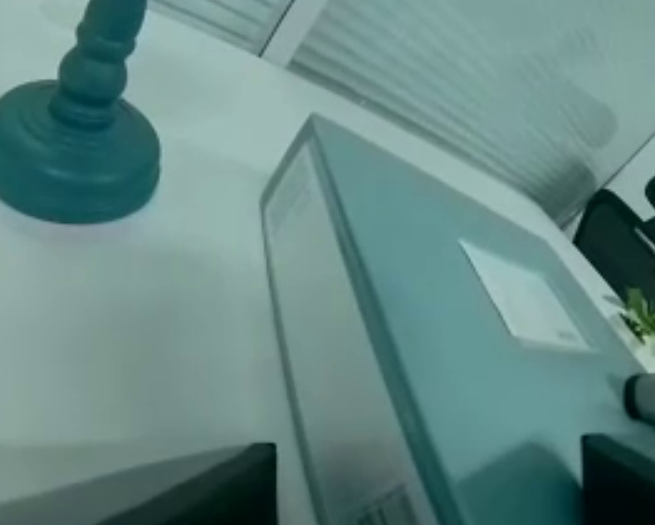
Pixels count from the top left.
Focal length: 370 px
depth reading for pixel x=178, y=424	10.0 centimetres.
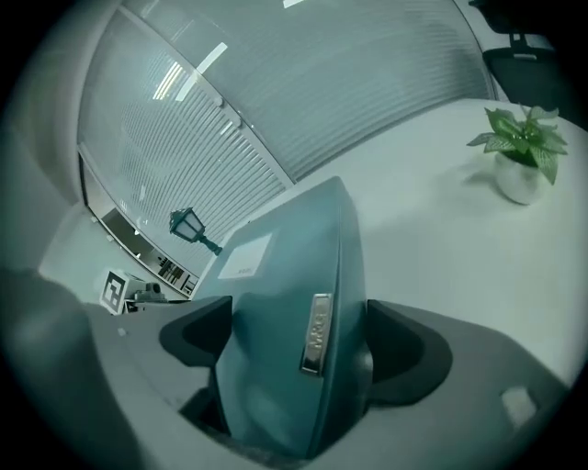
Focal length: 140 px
depth reading for pixel x=295, y=291	7.5 centimetres.
